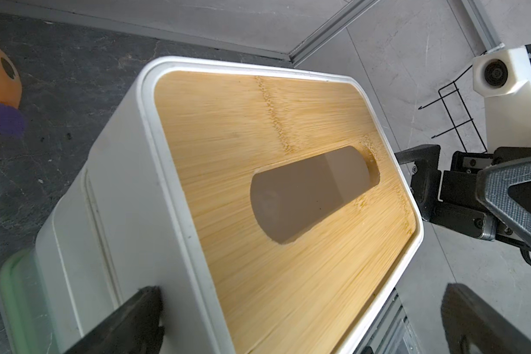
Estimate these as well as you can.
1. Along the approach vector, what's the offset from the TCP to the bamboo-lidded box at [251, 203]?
Still 1.1 in.
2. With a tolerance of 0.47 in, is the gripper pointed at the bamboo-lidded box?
No.
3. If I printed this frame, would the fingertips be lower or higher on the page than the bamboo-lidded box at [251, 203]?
The fingertips are lower in the frame.
